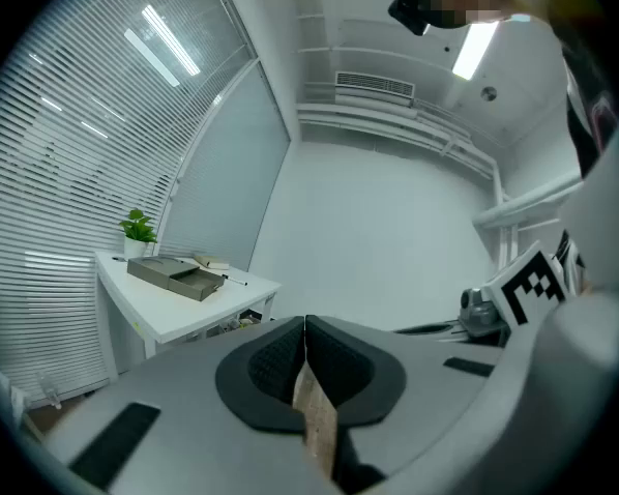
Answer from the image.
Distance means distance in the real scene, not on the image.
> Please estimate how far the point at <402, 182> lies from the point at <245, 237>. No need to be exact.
~2.0 meters
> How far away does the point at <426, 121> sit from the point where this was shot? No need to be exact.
~1.3 meters
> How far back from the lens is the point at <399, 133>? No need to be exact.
~1.5 meters
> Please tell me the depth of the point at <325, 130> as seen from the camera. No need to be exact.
~2.0 meters
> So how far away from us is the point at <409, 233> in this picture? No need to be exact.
~1.7 meters
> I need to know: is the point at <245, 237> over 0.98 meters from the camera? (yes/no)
yes
